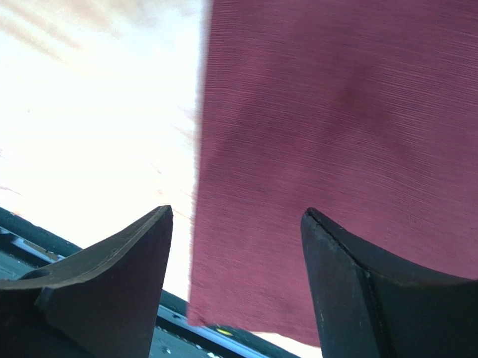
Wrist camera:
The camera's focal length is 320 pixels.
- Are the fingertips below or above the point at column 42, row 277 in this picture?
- above
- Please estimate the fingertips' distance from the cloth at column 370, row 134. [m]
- around 0.080 m
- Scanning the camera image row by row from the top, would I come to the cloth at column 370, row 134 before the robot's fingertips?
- yes
